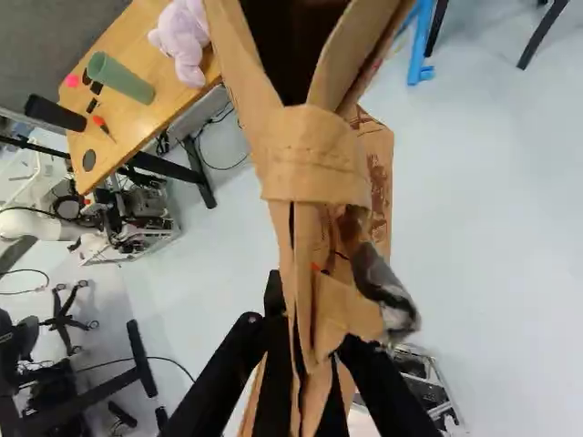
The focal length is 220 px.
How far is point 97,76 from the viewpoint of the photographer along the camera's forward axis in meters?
0.604

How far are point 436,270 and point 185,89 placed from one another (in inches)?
50.75

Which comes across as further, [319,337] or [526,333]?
[526,333]

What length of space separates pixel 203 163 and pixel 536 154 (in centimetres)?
188.6

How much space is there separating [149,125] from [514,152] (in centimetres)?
153.0

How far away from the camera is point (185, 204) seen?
1.626 m

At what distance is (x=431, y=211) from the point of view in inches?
42.63

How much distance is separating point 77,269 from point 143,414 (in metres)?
1.441

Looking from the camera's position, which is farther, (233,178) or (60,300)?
(60,300)

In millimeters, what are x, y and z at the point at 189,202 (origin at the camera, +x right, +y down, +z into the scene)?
(-822, -186, 1616)

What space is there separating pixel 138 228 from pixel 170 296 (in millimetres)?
606

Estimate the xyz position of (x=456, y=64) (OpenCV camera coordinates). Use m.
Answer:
(0.797, -0.831, 1.081)

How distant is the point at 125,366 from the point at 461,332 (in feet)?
7.873

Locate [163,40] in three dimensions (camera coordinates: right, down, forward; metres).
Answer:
(-0.380, -0.523, 0.592)

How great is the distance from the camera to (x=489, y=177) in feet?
3.307

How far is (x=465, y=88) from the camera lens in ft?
3.481

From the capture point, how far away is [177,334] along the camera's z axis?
158.2 cm

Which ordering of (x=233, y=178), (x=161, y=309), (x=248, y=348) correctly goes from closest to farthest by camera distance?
1. (x=248, y=348)
2. (x=233, y=178)
3. (x=161, y=309)

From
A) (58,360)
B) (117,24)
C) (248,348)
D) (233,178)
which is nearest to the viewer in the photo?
(248,348)

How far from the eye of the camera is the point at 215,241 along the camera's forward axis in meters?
1.514

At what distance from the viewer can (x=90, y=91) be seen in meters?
0.876

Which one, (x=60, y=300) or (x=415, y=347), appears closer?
(x=415, y=347)

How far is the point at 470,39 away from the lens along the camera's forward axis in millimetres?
1065
